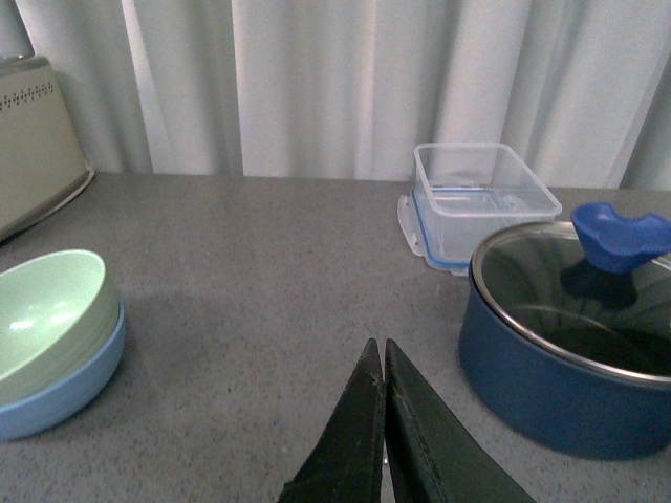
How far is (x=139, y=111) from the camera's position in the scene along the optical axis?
0.624 meters

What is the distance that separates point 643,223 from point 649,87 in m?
0.436

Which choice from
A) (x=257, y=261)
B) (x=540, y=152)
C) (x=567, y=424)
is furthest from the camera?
(x=540, y=152)

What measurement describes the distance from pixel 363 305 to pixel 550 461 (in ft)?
0.630

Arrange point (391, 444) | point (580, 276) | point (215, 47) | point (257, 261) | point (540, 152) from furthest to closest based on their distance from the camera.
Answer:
1. point (540, 152)
2. point (215, 47)
3. point (257, 261)
4. point (580, 276)
5. point (391, 444)

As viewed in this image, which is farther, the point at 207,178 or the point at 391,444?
the point at 207,178

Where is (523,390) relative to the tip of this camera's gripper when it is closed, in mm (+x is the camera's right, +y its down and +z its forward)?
(110, 61, 159)

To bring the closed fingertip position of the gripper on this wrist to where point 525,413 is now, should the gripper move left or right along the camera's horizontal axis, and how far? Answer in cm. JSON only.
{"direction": "right", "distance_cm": 11.5}

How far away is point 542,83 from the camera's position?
0.577 meters

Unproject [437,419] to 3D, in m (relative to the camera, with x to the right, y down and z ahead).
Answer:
(0.018, 0.028, 0.072)

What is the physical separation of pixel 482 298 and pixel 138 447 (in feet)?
0.802

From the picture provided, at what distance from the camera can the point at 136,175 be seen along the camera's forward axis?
680 mm

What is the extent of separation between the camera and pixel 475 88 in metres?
0.556

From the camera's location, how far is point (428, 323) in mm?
374

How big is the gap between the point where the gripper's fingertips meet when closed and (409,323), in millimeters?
282

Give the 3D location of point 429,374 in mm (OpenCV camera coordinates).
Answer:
(73, 92, 324)

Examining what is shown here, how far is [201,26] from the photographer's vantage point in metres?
0.554

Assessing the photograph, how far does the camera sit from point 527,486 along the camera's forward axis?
0.251 metres

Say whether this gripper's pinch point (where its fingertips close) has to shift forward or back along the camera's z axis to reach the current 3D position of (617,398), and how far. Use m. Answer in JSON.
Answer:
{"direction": "forward", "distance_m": 0.125}

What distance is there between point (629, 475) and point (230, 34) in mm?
621

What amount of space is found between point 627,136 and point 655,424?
1.659 ft

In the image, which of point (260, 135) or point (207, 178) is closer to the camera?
point (260, 135)

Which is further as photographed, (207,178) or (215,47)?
(207,178)

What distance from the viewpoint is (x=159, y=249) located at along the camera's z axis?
1.582ft

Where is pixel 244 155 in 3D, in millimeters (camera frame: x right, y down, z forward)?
(-141, -156, 645)

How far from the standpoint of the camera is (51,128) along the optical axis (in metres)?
0.539

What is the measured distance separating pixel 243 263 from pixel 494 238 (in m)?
0.262
